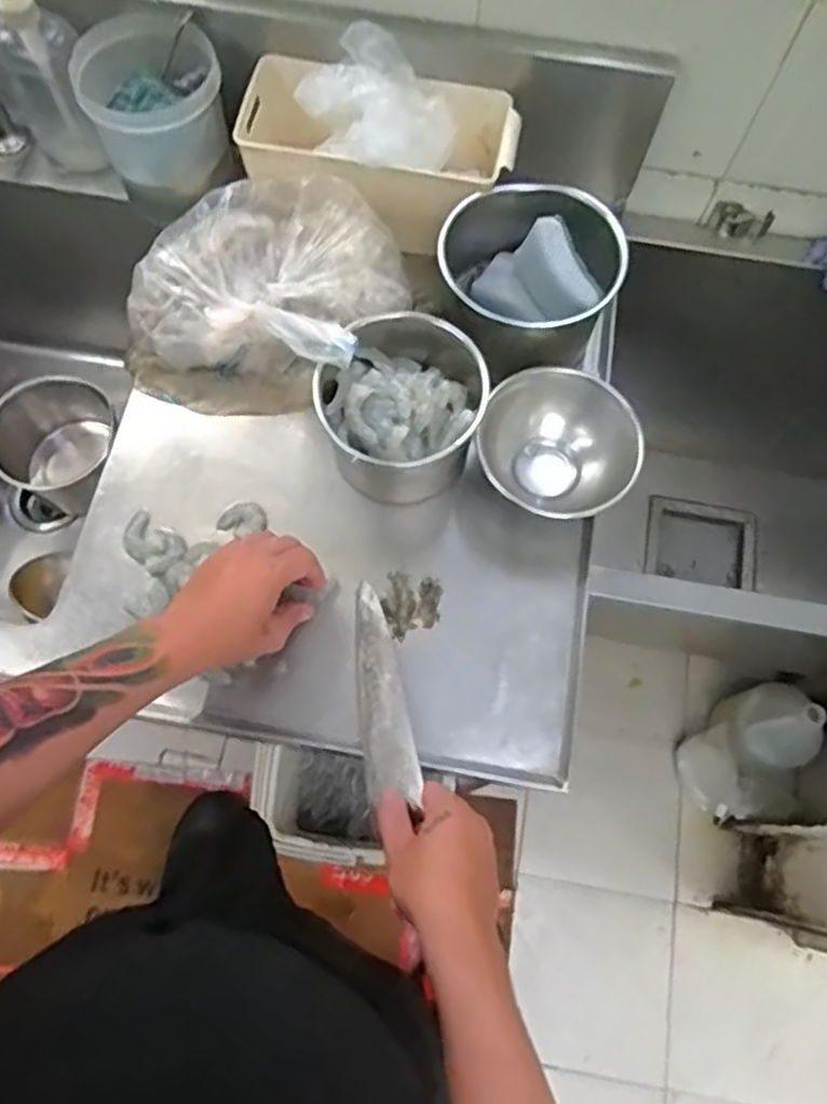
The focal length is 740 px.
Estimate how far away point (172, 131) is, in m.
0.744
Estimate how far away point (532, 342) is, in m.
0.686
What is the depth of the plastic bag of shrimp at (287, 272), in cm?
75.1
